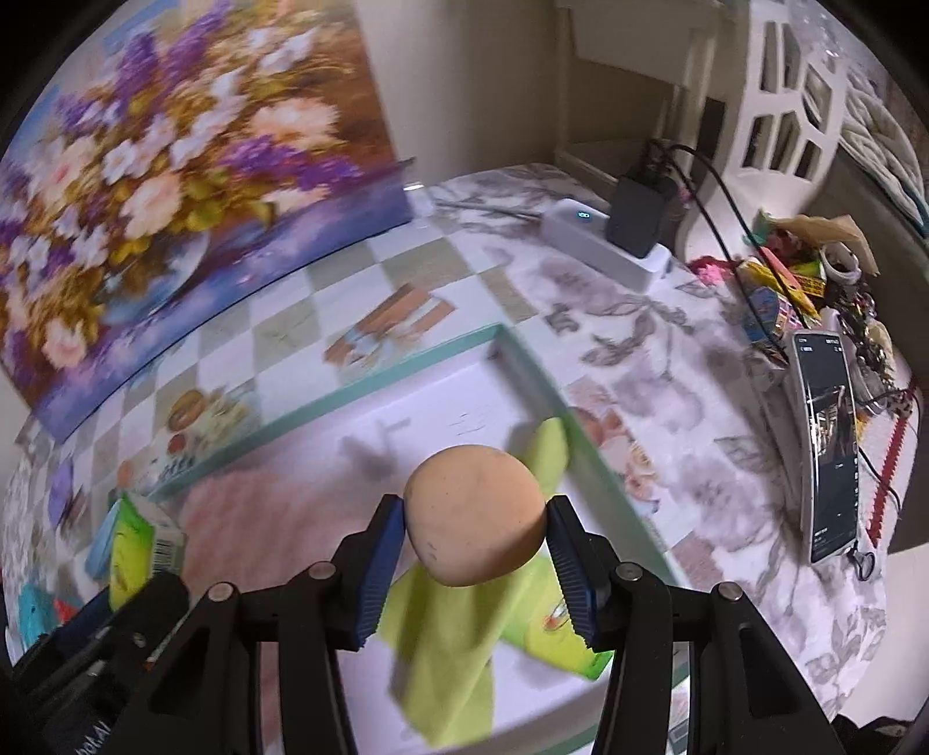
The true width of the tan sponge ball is 46 mm.
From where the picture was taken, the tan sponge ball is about 108 mm away.
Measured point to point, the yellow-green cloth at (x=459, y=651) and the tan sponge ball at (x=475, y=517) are 82 mm apart.
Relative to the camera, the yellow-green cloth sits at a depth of 136 mm.
